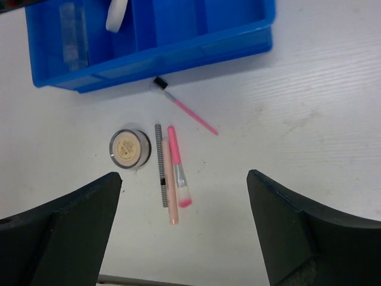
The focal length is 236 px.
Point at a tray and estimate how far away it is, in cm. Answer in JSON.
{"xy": [178, 47], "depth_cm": 26.4}
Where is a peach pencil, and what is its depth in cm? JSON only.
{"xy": [171, 190], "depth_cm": 35.7}
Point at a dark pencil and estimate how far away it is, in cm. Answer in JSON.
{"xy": [159, 164], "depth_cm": 36.3}
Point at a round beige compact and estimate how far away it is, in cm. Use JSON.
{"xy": [126, 148], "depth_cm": 36.1}
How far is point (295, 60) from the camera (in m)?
0.30
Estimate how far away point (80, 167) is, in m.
0.43
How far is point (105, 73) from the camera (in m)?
0.33
